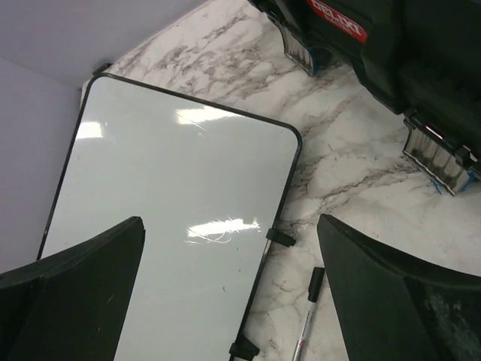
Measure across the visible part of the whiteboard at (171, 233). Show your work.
Actual span: about 29.6 cm
Edges: (55, 199), (264, 260)
Apparent span = sqrt((264 - 55)^2 + (260 - 199)^2) = 218 px
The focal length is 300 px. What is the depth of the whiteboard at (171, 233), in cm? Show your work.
Distance from the camera = focal length * actual span / apparent span = 300 * 29.6 / 218 = 40.7 cm
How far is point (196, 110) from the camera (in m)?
0.378
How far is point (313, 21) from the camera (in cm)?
27.5
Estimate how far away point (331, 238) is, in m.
0.126
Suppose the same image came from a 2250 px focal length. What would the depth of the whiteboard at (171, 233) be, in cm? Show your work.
Distance from the camera = focal length * actual span / apparent span = 2250 * 29.6 / 218 = 305.5 cm
